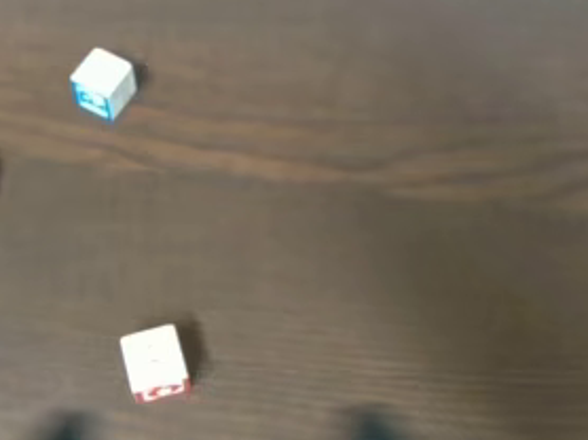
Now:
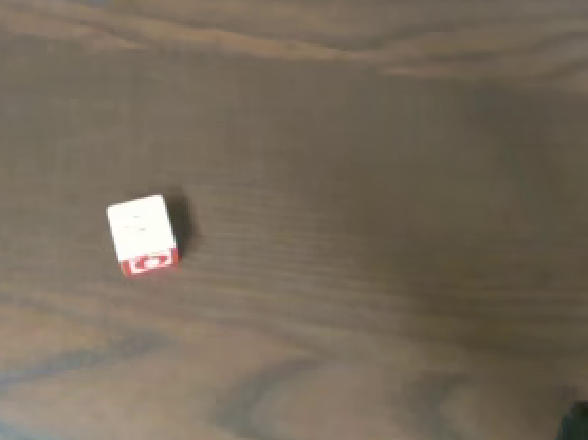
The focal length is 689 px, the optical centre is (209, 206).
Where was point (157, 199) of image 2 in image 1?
[169, 329]
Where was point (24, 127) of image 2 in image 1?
[38, 251]
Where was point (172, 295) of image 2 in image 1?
[184, 423]
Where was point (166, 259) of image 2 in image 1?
[178, 387]
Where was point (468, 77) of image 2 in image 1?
[469, 197]
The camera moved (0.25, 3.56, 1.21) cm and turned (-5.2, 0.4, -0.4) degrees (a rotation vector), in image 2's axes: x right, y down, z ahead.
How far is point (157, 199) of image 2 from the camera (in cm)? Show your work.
Match in image 1: (169, 329)
Lens distortion: small
With the camera's turn undone = (169, 329) rotated by (5.2, -0.4, 0.4) degrees = (164, 265)
Disparity in y = 265 - 199 = 66 px
Pixels from centre = 265 - 206 = 59 px
Depth = (focal length * move down - pixels from centre * move ahead) / disparity = (689 * 3.56 - 59 * 1.21) / 66 = (2452.84 - 71.39) / 66 = 2381.45 / 66 = 36.1 cm
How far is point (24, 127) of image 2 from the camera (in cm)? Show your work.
Match in image 1: (38, 251)
Lens distortion: small
With the camera's turn undone = (38, 251) rotated by (5.2, -0.4, 0.4) degrees = (33, 187)
Disparity in y = 187 - 127 = 60 px
Pixels from centre = 187 - 206 = -19 px
Depth = (focal length * move down - pixels from centre * move ahead) / disparity = (689 * 3.56 - (-19) * 1.21) / 60 = (2452.84 - (-22.99)) / 60 = 2475.83 / 60 = 41.3 cm
